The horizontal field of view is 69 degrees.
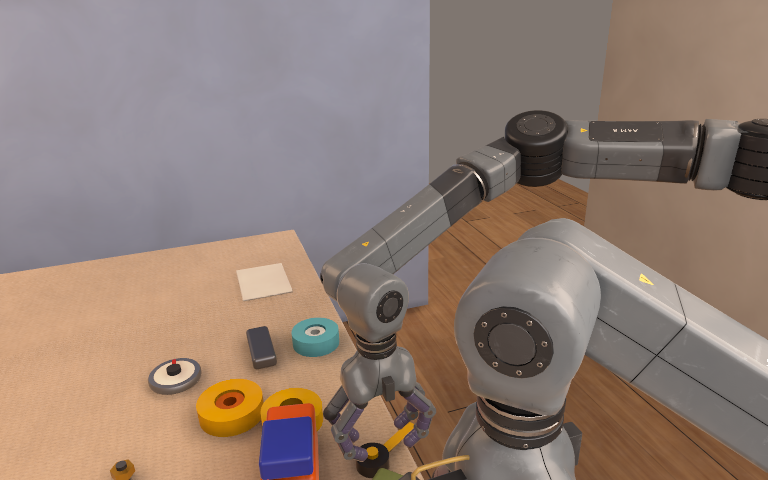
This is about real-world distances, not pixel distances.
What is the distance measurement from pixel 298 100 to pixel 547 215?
7.234 feet

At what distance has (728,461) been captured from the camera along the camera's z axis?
184.5 centimetres

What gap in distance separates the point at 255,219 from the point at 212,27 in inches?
29.69

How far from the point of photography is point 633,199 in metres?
2.71

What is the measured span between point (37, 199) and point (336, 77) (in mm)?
1193

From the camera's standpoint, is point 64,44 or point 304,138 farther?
point 304,138

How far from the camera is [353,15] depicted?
2165 millimetres

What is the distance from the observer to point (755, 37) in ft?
6.60

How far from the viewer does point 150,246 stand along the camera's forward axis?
224.6cm

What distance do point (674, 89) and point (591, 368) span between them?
1224 millimetres

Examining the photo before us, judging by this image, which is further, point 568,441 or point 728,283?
point 728,283

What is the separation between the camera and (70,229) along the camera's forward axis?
212.3 centimetres

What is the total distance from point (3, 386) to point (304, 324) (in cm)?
62.1

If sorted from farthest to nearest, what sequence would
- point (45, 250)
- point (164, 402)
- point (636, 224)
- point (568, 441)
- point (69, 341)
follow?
point (636, 224)
point (45, 250)
point (69, 341)
point (164, 402)
point (568, 441)

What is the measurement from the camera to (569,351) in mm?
321

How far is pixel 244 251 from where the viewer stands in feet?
5.66

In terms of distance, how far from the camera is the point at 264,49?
6.910 feet

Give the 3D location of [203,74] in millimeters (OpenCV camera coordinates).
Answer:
(-662, -607, 2070)

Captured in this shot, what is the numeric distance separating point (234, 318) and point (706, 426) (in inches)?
45.25

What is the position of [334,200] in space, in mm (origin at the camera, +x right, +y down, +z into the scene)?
(-213, -170, 2430)

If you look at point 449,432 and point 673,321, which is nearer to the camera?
point 673,321

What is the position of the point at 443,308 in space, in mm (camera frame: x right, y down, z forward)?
(292, 336, 2768)

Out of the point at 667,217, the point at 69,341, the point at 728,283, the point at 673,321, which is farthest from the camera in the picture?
the point at 667,217
